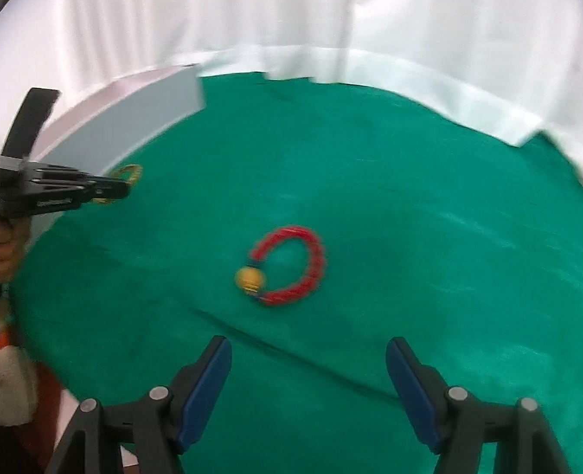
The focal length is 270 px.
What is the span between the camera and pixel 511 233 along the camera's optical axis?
0.750 feet

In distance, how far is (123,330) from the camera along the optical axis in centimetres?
17.4

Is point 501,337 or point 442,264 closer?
point 501,337

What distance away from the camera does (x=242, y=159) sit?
1.056ft

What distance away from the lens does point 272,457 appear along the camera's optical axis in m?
0.118

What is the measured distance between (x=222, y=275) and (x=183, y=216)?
0.299ft

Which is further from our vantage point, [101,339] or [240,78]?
[240,78]

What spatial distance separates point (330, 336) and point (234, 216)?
145 millimetres

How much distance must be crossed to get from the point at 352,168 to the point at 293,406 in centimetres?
25.6

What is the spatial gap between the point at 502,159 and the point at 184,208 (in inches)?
19.59

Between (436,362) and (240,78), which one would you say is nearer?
(436,362)

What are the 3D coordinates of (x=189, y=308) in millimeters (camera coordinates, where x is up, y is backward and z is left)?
(-53, -187, 79)

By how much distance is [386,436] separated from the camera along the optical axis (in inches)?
4.77

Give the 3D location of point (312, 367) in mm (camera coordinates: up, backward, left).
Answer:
(-84, -156, -13)

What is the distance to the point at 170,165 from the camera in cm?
33.0

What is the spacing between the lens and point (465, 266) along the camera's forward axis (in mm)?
202

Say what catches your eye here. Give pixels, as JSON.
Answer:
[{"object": "bangle", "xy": [128, 174]}, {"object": "bracelet", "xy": [308, 262]}]

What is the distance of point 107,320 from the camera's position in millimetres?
180
